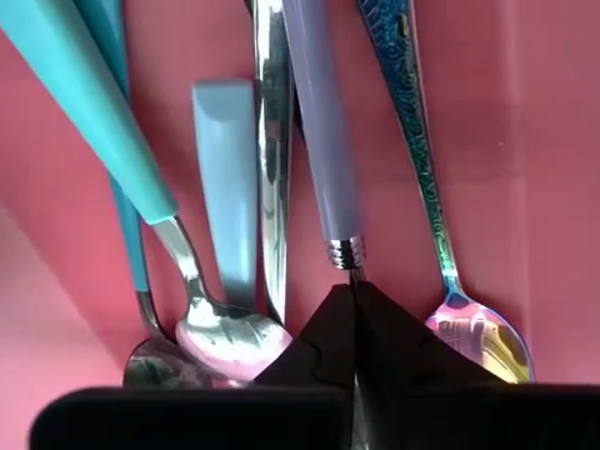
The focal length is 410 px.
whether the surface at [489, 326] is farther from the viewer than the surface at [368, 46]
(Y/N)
Y

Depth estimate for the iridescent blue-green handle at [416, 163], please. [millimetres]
The camera is 100mm from the iridescent blue-green handle at [416, 163].

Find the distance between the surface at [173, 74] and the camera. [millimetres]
Estimated at 104mm.

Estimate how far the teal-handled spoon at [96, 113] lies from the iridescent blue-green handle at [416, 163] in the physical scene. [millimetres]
Estimated: 79mm.

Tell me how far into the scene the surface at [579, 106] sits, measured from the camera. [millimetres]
The camera is 89mm from the surface at [579, 106].

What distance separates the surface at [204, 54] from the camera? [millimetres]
Approximately 99mm.

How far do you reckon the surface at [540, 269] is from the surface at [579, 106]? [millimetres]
Estimated: 45mm.

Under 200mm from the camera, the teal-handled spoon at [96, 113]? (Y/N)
Y

